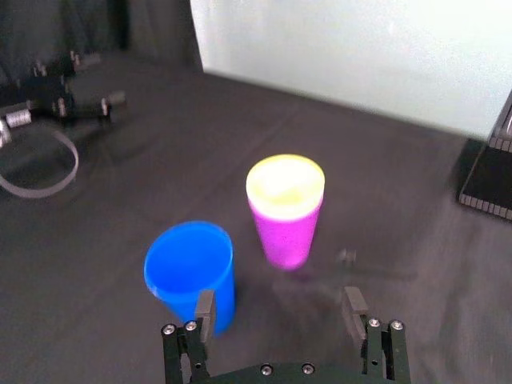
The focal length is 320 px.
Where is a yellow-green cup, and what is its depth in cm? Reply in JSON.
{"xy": [286, 180], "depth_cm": 26.4}
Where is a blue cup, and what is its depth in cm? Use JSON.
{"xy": [190, 268], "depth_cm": 27.3}
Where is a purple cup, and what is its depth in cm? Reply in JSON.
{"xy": [286, 235], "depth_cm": 26.0}
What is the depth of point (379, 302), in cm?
27.5
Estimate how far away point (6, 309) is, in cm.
29.9
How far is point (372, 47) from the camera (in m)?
0.70
